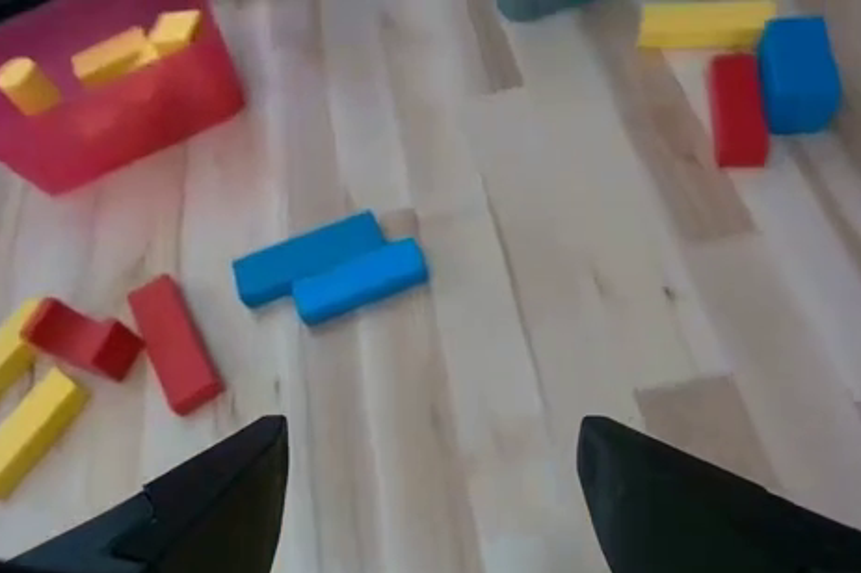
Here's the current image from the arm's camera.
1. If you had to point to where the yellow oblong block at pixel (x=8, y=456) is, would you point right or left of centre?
Left
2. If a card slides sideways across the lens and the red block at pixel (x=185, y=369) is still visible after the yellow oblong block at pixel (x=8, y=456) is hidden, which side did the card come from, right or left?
Left
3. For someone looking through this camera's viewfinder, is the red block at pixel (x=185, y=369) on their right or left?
Left
